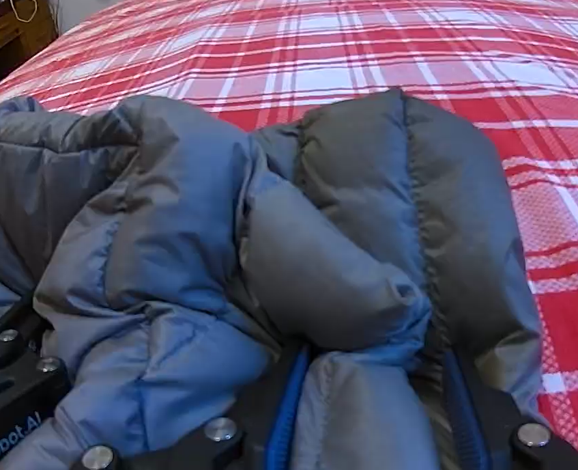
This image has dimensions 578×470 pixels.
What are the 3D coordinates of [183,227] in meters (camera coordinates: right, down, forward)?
(-0.028, -0.002, 0.109)

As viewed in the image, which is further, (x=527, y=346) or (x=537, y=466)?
(x=527, y=346)

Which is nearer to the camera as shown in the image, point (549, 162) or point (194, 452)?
point (194, 452)

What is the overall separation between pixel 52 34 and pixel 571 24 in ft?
7.869

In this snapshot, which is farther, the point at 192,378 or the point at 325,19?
the point at 325,19

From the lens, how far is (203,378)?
3.92 inches

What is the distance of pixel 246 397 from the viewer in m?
0.088

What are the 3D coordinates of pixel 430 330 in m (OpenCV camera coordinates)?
(0.037, 0.026, 0.106)

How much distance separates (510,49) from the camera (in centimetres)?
31.6

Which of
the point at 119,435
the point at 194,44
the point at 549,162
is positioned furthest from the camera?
the point at 194,44

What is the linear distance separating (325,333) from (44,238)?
102 mm

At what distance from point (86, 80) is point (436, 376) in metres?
0.507

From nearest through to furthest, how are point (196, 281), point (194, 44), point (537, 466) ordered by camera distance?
point (537, 466)
point (196, 281)
point (194, 44)

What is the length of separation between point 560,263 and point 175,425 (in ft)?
0.492

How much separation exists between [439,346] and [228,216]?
0.067 m

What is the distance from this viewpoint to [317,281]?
0.102 meters

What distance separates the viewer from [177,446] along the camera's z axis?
0.236 feet

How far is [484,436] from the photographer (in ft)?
0.222

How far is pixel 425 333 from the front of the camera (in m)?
0.106

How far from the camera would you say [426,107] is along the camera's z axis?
12.7 centimetres

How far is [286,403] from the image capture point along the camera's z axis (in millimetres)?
86

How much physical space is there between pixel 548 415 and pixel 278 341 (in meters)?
0.085

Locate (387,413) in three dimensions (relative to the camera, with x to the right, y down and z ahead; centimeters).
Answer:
(2.1, 4.0, 8.6)
